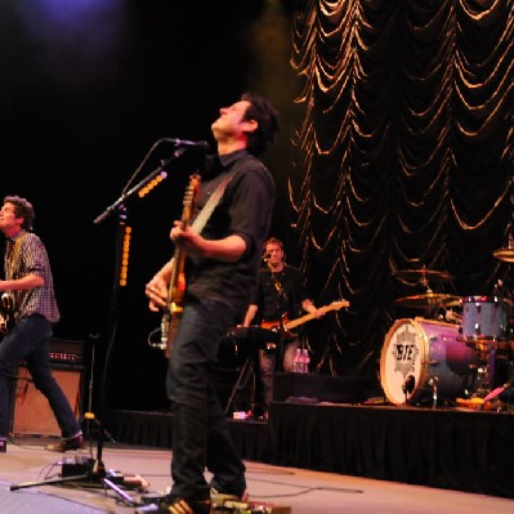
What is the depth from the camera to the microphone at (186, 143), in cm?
438.3
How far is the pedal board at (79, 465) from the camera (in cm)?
483.0
